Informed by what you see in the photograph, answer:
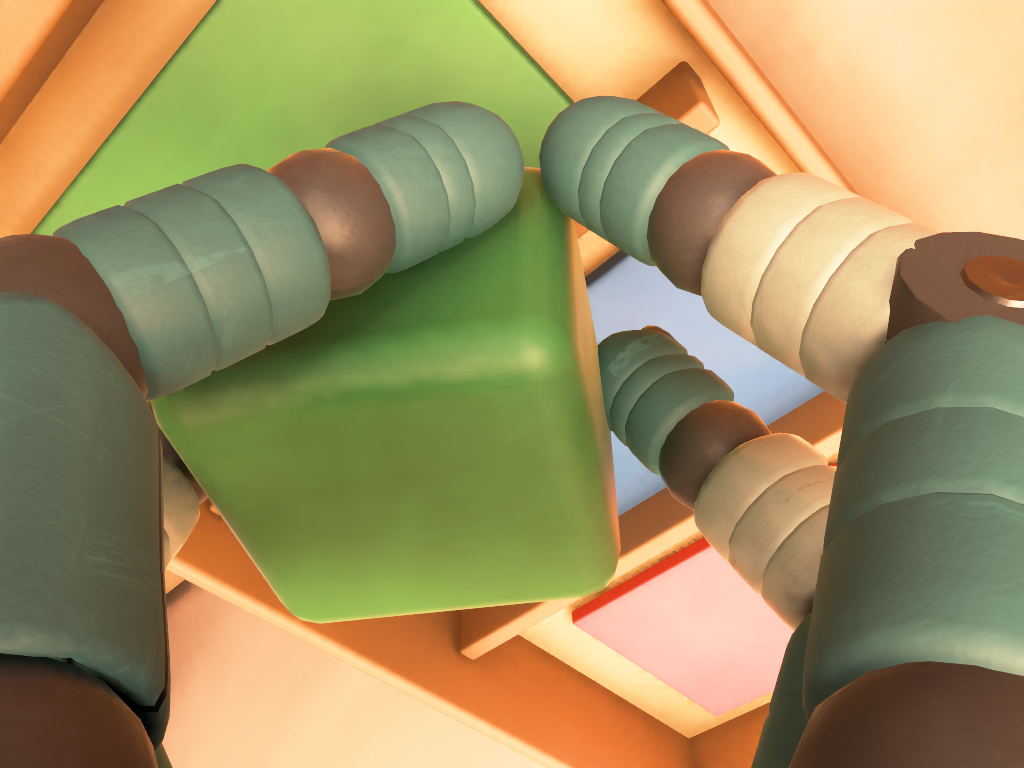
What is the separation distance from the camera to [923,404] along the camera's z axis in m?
0.065

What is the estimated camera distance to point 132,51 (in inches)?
6.53

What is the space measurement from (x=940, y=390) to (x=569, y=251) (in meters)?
0.052

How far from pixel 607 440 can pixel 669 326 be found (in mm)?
80

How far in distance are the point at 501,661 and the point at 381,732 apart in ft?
2.003

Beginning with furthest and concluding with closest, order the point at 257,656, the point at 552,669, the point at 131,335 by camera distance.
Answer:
the point at 257,656 → the point at 552,669 → the point at 131,335

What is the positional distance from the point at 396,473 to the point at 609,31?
0.102 meters

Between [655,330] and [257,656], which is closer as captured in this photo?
[655,330]

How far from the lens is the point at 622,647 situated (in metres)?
0.280

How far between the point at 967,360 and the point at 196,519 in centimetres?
9.2

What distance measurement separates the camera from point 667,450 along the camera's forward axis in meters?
0.121

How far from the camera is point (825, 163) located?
0.172m

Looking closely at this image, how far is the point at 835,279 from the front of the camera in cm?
8.1

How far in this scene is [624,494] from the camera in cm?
23.5

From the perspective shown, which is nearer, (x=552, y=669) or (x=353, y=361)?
(x=353, y=361)

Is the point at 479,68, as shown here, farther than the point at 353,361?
Yes

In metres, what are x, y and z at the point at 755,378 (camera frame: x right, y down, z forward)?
(0.058, -0.001, 0.210)

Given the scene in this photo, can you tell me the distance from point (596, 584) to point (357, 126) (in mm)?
100

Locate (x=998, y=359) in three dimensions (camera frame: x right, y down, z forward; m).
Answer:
(0.036, -0.002, 0.066)

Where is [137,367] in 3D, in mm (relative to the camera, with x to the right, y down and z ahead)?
(-33, -1, 78)

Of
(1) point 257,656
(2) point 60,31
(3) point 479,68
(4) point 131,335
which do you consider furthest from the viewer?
(1) point 257,656

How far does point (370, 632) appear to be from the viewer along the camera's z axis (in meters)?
0.237

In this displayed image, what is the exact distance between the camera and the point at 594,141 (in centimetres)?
10.2
